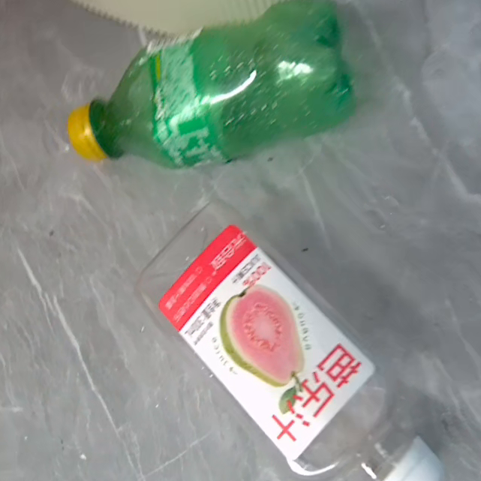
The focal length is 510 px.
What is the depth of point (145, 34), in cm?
32.9
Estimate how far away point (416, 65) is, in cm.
29.6
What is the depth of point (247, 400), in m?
0.219
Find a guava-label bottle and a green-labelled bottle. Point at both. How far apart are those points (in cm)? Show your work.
Guava-label bottle: at (238, 307), depth ≈ 22.7 cm
Green-labelled bottle: at (253, 85), depth ≈ 24.3 cm
Gap in the image plane ≈ 9.9 cm
Depth gap = 24.3 - 22.7 = 1.6 cm
Straight-line distance = √(gap in the image plane² + depth gap²) = √(9.9² + 1.6²) = 10.0 cm
